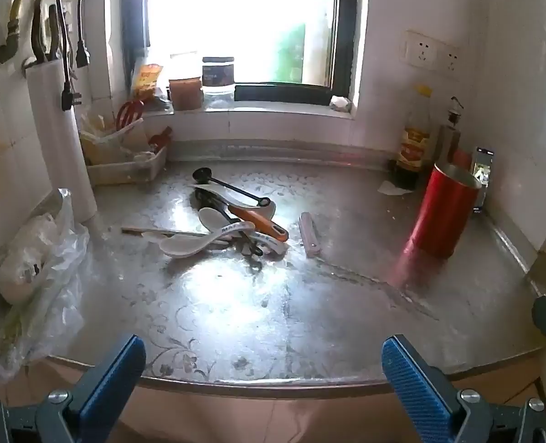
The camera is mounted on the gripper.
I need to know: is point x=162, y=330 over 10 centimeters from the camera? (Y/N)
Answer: Y
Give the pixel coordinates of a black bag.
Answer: I don't see any black bag in this image.
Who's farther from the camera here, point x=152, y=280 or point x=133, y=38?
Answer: point x=133, y=38
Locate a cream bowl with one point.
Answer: The camera can't see the cream bowl from here.
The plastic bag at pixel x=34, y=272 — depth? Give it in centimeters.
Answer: 26.5 centimeters
